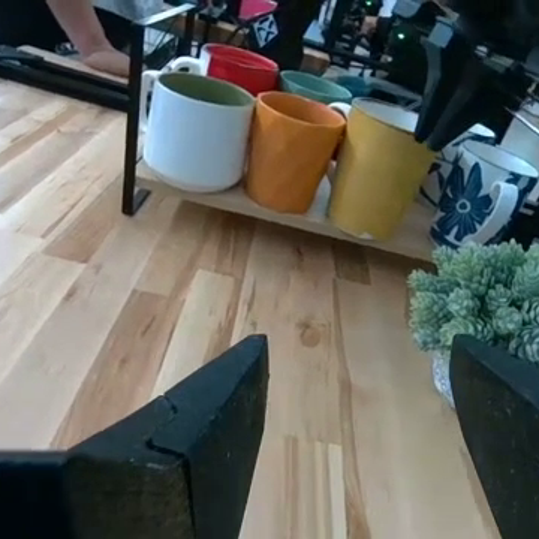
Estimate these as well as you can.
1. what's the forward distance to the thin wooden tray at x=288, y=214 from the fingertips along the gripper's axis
About 39.4cm, forward only.
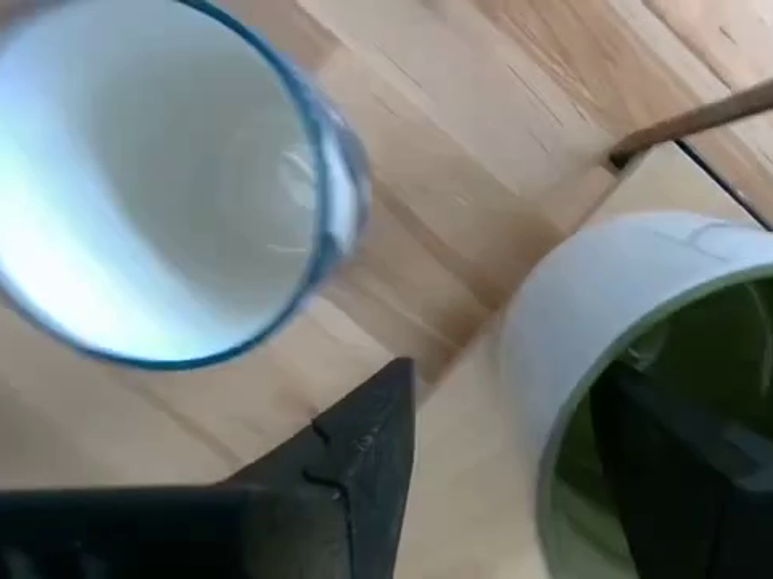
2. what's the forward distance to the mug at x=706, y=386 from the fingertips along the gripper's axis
About 5.1cm, forward only.
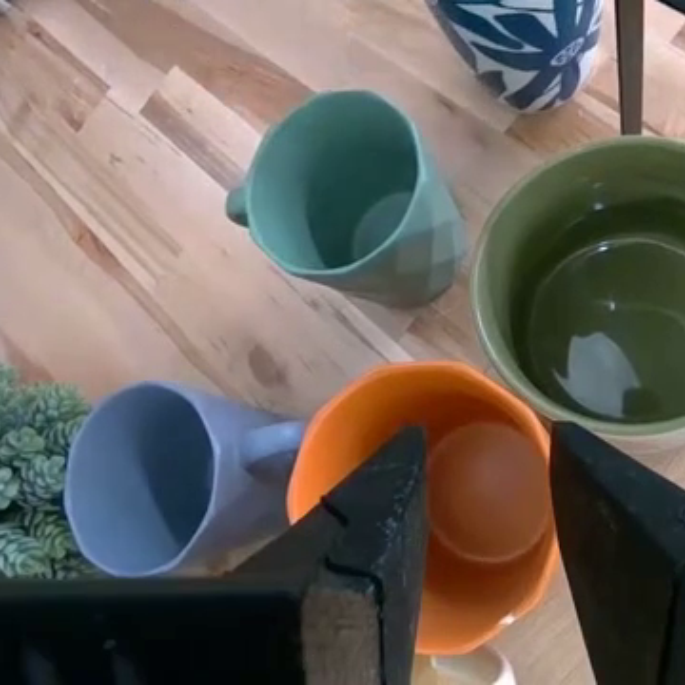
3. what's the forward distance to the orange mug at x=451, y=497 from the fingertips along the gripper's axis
About 13.8cm, forward only.
